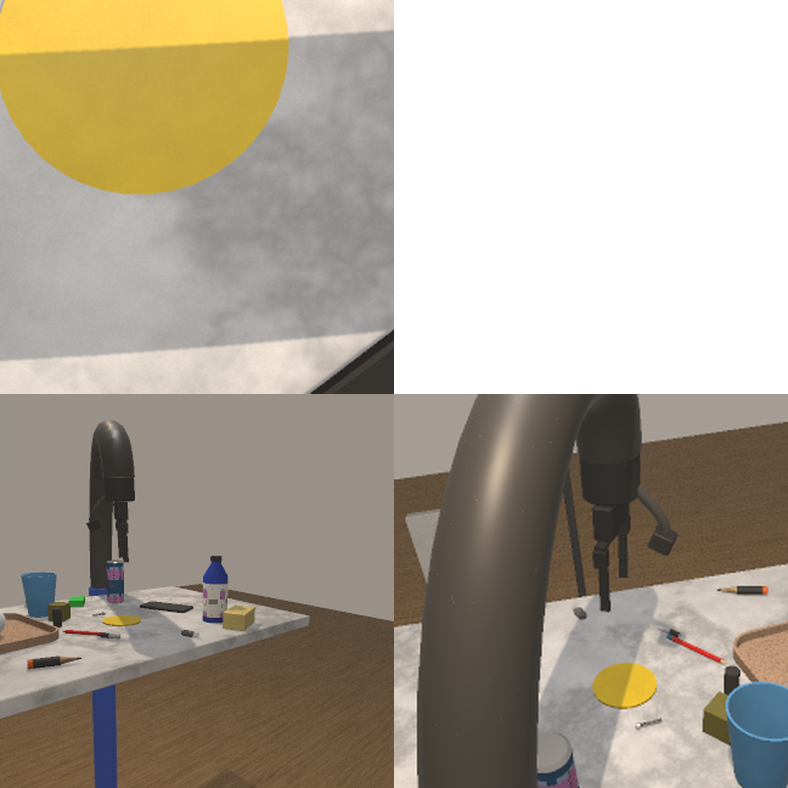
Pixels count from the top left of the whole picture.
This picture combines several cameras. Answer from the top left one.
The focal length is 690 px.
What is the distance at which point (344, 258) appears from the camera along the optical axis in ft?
0.934

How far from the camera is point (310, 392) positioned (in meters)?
0.314

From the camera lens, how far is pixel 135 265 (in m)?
0.274

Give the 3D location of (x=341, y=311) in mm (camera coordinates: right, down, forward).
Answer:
(59, 48, 296)

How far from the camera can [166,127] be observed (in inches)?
9.70

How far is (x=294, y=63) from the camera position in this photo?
24.7 cm

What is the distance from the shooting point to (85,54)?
0.759 feet

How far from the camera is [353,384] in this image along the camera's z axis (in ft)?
0.995

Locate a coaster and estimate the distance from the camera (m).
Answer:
[142, 49], 0.233 m

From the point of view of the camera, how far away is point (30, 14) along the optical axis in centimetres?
22.3
